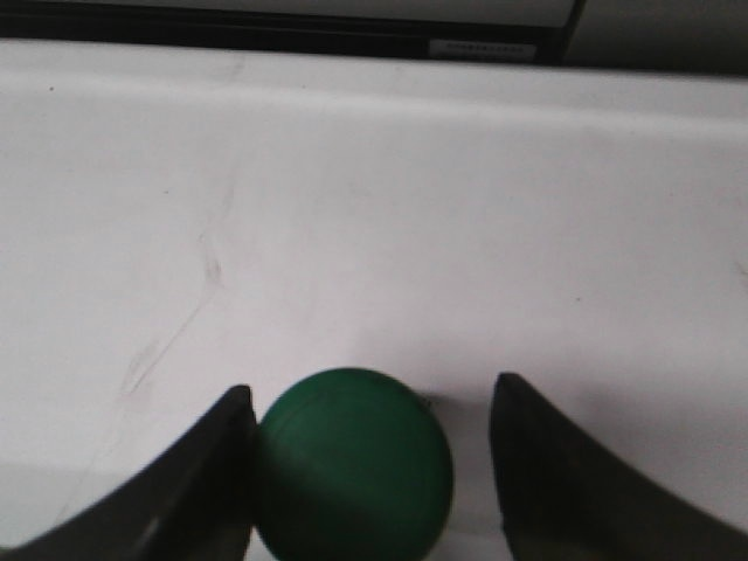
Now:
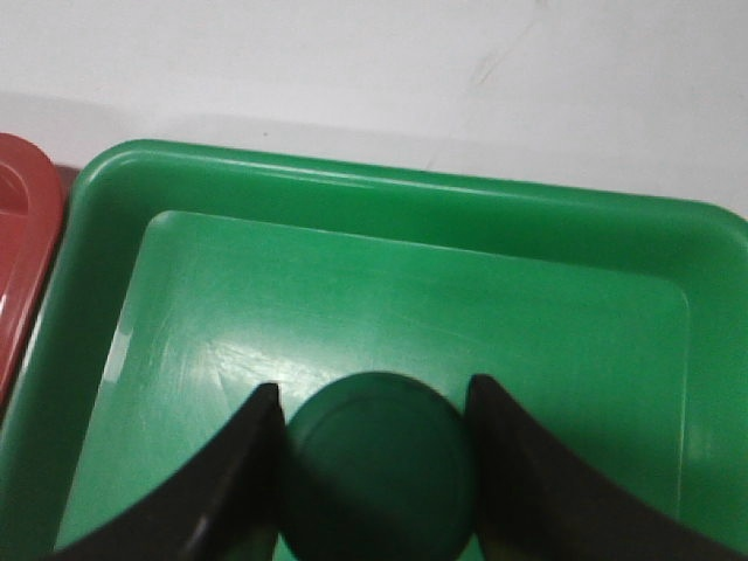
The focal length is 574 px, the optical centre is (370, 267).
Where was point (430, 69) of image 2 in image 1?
[72, 369]
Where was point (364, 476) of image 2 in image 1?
moved
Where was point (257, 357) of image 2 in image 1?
out of view
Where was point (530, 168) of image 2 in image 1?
hidden
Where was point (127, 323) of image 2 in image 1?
out of view
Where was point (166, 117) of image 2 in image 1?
out of view
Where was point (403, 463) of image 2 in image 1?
moved
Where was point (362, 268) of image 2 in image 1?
out of view
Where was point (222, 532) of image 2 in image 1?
on the gripper
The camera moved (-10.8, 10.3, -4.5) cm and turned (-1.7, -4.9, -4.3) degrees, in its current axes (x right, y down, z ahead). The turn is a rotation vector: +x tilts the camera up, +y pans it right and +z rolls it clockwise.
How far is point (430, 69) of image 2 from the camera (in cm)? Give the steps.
Match in image 1: (72, 369)
Lens distortion: small
Corrected for the turn = (72, 369) rotated by (1.7, 4.9, 4.3) degrees = (127, 328)
Parallax in x = 127 - 430 = -303 px
Pixels from centre = 127 - 370 = -243 px
Depth = (focal length * move right - pixels from centre * move ahead) / parallax = (574 * (-10.8) - (-243) * (-4.5)) / (-303) = (-6199.2 - 1093.5) / (-303) = -7292.7 / (-303) = 24.1 cm
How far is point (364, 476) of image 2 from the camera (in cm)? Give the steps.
Match in image 1: it moved, so can't triangulate
Estimated depth: about 9.8 cm
